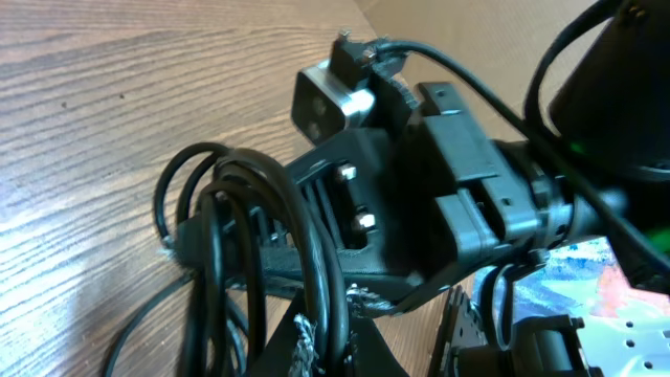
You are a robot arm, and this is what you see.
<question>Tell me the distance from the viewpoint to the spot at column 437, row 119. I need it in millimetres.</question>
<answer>~113 millimetres.</answer>
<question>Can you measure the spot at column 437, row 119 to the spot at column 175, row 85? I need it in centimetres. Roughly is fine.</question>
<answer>~29 centimetres.</answer>
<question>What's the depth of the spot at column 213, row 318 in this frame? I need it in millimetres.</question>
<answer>~103 millimetres.</answer>
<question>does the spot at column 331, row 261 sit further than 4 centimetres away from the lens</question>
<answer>Yes.</answer>
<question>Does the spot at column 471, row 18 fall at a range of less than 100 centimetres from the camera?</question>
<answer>Yes.</answer>
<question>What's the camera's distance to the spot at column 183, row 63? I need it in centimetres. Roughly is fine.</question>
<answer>~34 centimetres.</answer>
